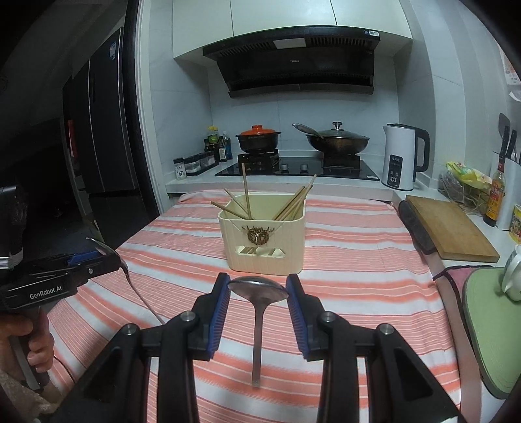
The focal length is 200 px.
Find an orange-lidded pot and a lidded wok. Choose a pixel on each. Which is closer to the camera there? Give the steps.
Orange-lidded pot: at (259, 138), depth ≈ 94.3 cm
Lidded wok: at (337, 140), depth ≈ 76.4 cm
Depths: 76.4 < 94.3
Closer: lidded wok
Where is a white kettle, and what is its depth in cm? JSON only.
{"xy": [402, 156], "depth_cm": 54.6}
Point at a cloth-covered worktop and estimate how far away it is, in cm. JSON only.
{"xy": [358, 260], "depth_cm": 39.7}
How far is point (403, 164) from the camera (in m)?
0.553
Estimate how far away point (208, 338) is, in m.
0.065
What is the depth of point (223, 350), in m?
0.255
